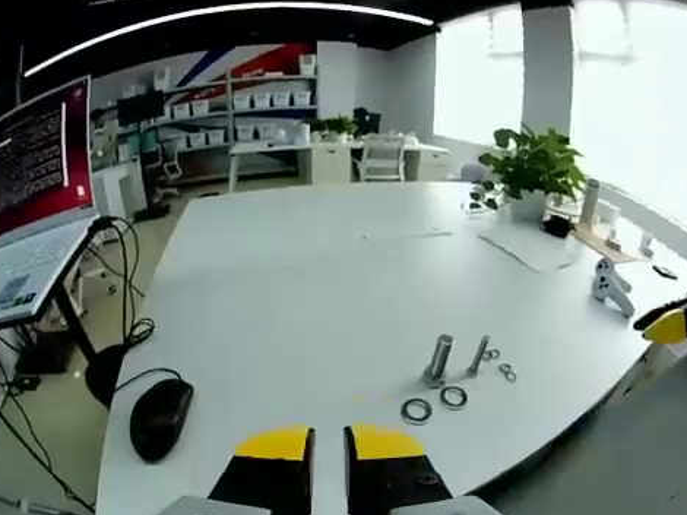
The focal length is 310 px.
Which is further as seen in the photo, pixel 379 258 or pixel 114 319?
pixel 114 319

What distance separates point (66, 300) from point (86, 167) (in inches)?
13.70

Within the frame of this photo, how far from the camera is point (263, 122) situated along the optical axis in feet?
15.50

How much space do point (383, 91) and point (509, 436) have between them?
5.90 metres

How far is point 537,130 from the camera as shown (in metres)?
2.30

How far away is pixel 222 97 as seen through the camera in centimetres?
445.8

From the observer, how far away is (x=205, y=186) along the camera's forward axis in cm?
450.0

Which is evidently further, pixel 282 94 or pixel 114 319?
pixel 282 94

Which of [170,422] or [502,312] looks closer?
[170,422]

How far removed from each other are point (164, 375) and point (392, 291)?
39.8 centimetres

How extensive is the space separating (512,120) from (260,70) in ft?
13.42

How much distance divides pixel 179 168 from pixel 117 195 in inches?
56.68

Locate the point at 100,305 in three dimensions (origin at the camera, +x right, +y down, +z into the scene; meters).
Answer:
(-1.861, 0.315, 1.817)

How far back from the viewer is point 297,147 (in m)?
2.94

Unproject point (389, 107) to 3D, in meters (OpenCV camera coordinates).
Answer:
(0.885, -2.803, 5.266)

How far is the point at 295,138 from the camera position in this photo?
10.295 ft

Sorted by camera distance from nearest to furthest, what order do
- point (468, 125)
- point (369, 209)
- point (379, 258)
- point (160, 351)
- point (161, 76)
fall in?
point (160, 351)
point (379, 258)
point (369, 209)
point (468, 125)
point (161, 76)

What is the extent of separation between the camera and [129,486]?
19.5 centimetres

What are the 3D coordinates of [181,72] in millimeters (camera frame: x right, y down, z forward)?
(-2696, -3324, 4154)

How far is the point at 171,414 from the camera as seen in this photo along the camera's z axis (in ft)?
0.86

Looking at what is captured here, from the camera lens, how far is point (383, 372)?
375 mm

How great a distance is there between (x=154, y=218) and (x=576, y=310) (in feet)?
13.66

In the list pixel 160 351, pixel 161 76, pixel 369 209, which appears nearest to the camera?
pixel 160 351
